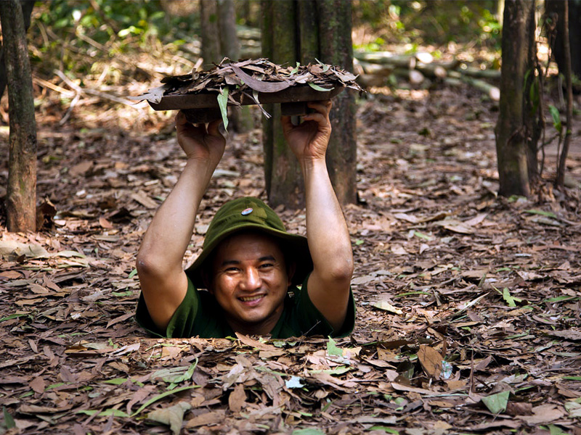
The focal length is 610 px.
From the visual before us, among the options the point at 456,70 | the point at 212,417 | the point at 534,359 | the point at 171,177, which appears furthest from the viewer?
the point at 456,70

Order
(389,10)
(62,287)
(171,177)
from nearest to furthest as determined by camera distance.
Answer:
(62,287) → (171,177) → (389,10)

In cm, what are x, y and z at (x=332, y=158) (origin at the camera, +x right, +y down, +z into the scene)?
(37, -53, 544)

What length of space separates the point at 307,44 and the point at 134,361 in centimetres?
333

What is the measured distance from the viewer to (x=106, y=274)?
4.31 m

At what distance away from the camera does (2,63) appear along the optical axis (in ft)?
15.1

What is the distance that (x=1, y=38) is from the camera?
15.9ft

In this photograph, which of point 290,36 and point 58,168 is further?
point 58,168

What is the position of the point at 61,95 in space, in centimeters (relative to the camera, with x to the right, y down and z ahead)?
(-372, -199, 995)

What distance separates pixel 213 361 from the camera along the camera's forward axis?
286 centimetres

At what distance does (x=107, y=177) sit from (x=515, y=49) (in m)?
4.29

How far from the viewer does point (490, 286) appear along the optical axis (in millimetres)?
3936

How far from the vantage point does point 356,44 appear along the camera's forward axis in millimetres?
13984

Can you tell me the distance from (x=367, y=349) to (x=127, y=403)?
48.0 inches

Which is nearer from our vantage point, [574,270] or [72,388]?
[72,388]

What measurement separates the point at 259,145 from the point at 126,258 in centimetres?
371

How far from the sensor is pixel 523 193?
5.62m

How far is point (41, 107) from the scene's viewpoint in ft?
32.0

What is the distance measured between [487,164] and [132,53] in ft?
21.1

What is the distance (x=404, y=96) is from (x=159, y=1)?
5910 mm

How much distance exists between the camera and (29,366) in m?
2.86

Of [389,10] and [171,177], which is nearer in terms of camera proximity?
[171,177]

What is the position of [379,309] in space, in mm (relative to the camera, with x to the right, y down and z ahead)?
(550, 572, 3785)
